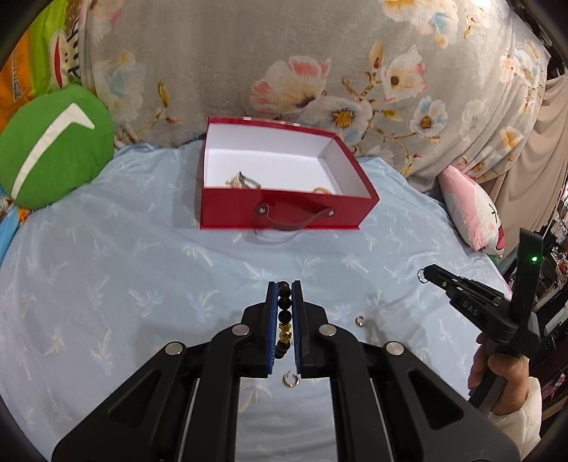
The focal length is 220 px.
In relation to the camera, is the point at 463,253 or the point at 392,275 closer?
the point at 392,275

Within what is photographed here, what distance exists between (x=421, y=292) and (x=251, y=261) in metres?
0.333

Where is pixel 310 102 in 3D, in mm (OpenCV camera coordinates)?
(69, -331, 493)

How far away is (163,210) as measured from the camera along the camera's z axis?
0.357m

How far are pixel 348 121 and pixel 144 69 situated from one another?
1.817ft

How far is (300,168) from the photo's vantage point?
53.1cm

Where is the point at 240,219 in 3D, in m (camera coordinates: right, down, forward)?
(-0.073, -0.019, 0.359)

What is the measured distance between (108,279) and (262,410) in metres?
0.261

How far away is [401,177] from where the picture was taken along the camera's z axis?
2.193 ft

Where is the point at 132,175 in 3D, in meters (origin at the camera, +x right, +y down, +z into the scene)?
(-0.334, -0.123, 0.388)

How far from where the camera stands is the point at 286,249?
1.197ft

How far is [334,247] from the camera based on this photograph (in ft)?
1.301

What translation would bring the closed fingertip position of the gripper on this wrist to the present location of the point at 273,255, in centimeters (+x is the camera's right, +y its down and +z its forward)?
(-1.7, 0.5, 21.6)

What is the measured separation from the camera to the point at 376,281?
357mm

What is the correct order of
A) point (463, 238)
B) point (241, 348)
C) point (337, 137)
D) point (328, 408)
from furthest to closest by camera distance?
point (463, 238) → point (337, 137) → point (328, 408) → point (241, 348)

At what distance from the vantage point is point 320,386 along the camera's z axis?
0.207 m

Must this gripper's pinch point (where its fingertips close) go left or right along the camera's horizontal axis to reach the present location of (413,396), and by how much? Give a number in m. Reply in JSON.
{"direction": "right", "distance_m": 0.034}

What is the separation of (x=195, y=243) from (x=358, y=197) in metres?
0.289

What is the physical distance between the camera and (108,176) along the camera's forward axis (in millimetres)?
375

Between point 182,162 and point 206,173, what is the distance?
0.285 feet

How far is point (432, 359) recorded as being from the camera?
0.826ft

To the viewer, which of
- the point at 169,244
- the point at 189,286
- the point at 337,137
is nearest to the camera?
the point at 189,286

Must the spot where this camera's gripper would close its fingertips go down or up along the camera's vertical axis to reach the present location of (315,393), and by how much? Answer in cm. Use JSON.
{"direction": "down", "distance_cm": 15.3}

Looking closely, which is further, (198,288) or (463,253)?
(463,253)

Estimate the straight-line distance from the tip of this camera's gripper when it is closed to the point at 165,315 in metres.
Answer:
0.188

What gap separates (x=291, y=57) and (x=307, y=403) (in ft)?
2.011

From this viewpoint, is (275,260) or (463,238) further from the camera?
(463,238)
